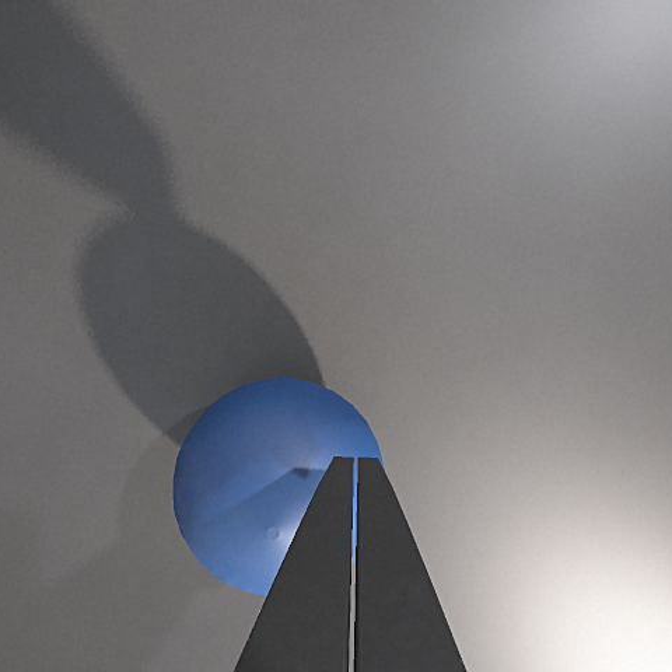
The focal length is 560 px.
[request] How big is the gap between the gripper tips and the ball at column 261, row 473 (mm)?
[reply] My estimate: 17 millimetres.
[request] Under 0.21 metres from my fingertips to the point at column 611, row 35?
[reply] Yes
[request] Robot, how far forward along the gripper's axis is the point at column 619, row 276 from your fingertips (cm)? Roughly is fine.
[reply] 6 centimetres.
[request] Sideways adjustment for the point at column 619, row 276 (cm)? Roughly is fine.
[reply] Best guess: 6 centimetres right.
